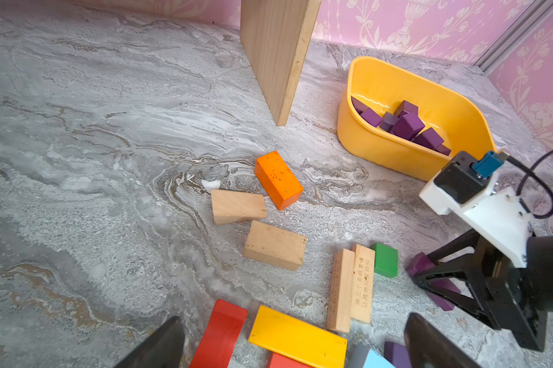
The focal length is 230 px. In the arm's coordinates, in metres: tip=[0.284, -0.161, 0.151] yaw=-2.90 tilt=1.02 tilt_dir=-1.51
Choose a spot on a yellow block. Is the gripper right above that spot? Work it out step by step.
Yellow block: at (281, 333)
Where the gripper would land: (256, 330)
Error right in the image ≈ 0.023 m
Error up in the image ≈ -0.003 m
Image right, in the arm's axes = (cos(yaw), sin(yaw)) = (cos(-2.90), sin(-2.90)) = (-0.971, -0.239)
Image up, in the arm's axes = (-sin(yaw), cos(yaw)) = (0.239, -0.971)
Move = error right × image right + error up × image up = 0.023 × (-0.971, -0.239) + (-0.003) × (0.239, -0.971) = (-0.023, -0.003) m
New position = tip + move = (0.284, -0.161) + (-0.023, -0.003) = (0.261, -0.164) m
Distance to move = √((-0.023)² + (-0.003)²) = 0.023 m
Lined up (within 0.02 m)? 0.023 ≥ 0.02, so no
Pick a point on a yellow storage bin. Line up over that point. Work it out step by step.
Yellow storage bin: at (381, 84)
Where the gripper would land: (256, 330)
Error right in the image ≈ 0.186 m
Error up in the image ≈ 0.352 m
Image right, in the arm's axes = (cos(yaw), sin(yaw)) = (cos(-2.90), sin(-2.90)) = (-0.971, -0.239)
Image up, in the arm's axes = (-sin(yaw), cos(yaw)) = (0.239, -0.971)
Move = error right × image right + error up × image up = 0.186 × (-0.971, -0.239) + 0.352 × (0.239, -0.971) = (-0.096, -0.386) m
New position = tip + move = (0.284, -0.161) + (-0.096, -0.386) = (0.188, -0.547) m
Distance to move = √((-0.096)² + (-0.386)²) = 0.398 m
Lined up before moving (within 0.02 m)? 0.398 ≥ 0.02, so no
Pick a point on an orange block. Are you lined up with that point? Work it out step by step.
Orange block: at (283, 187)
Where the gripper would land: (256, 330)
Error right in the image ≈ 0.018 m
Error up in the image ≈ 0.133 m
Image right, in the arm's axes = (cos(yaw), sin(yaw)) = (cos(-2.90), sin(-2.90)) = (-0.971, -0.239)
Image up, in the arm's axes = (-sin(yaw), cos(yaw)) = (0.239, -0.971)
Move = error right × image right + error up × image up = 0.018 × (-0.971, -0.239) + 0.133 × (0.239, -0.971) = (0.014, -0.133) m
New position = tip + move = (0.284, -0.161) + (0.014, -0.133) = (0.298, -0.294) m
Distance to move = √(0.014² + (-0.133)²) = 0.134 m
Lined up (within 0.02 m)? 0.134 ≥ 0.02, so no
